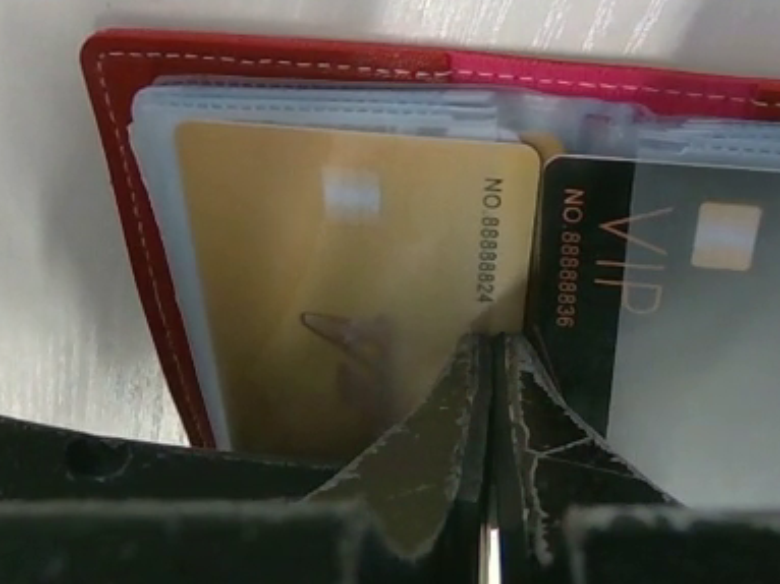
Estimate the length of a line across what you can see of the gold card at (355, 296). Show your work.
Actual size ≈ 5.4 cm
Edge pixels: (203, 285), (522, 309)
Apparent size = √((522 - 203)² + (309 - 285)²) = 320 px
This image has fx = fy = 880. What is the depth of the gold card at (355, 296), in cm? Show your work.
Depth = focal length · actual size / apparent size = 880 · 5.4 / 320 = 14.8 cm
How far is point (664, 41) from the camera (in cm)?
12.1
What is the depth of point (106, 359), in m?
0.18
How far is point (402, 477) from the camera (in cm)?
8.5
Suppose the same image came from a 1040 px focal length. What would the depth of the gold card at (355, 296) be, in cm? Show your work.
Depth = focal length · actual size / apparent size = 1040 · 5.4 / 320 = 17.6 cm
